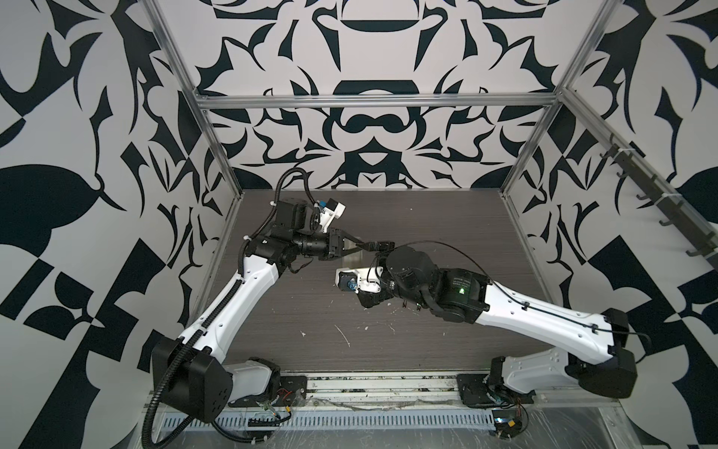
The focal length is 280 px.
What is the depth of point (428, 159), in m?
1.16
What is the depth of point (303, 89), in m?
0.93
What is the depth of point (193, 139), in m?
0.99
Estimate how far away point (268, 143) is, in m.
1.10
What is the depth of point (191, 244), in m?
0.96
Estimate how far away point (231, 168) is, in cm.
117.7
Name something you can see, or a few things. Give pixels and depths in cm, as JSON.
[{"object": "aluminium frame back bar", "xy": [370, 101], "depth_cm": 95.7}]
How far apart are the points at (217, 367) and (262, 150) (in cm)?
88.3
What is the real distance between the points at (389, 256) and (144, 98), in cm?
77.2
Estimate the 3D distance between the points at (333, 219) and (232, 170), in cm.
71.6
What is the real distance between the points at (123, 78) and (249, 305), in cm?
67.2
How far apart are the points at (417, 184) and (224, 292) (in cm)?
96.7
